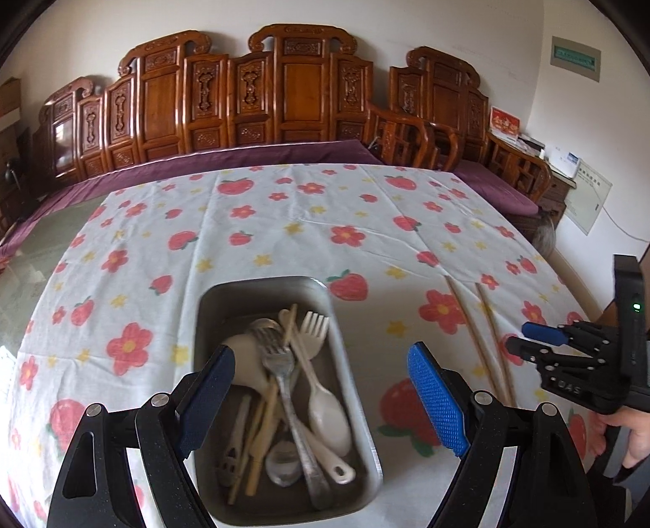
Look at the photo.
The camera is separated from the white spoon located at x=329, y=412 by 7.2 inches.
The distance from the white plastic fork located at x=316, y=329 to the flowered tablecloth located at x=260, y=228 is 8.4 inches.
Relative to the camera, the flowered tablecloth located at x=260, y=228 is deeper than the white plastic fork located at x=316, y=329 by 5.8 inches.
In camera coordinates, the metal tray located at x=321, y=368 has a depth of 9.2 inches.
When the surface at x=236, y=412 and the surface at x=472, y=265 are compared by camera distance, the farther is the surface at x=472, y=265.
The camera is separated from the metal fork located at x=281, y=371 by 7.9 inches.
